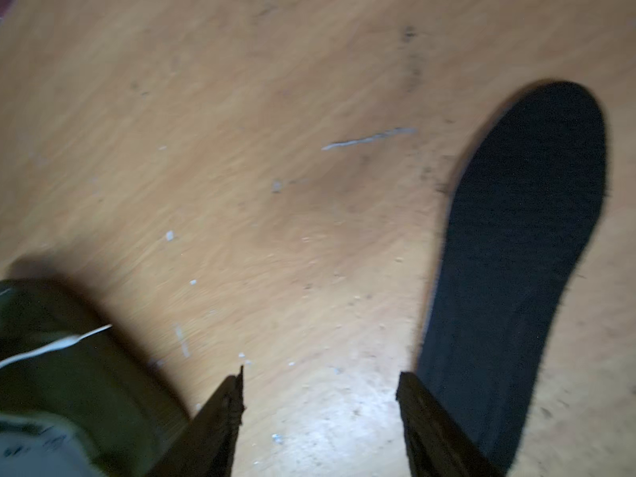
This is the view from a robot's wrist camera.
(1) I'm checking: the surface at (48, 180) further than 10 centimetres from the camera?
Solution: Yes.
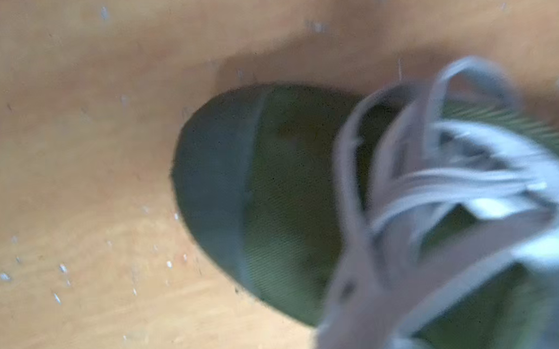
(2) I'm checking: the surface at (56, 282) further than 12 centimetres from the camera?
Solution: Yes.
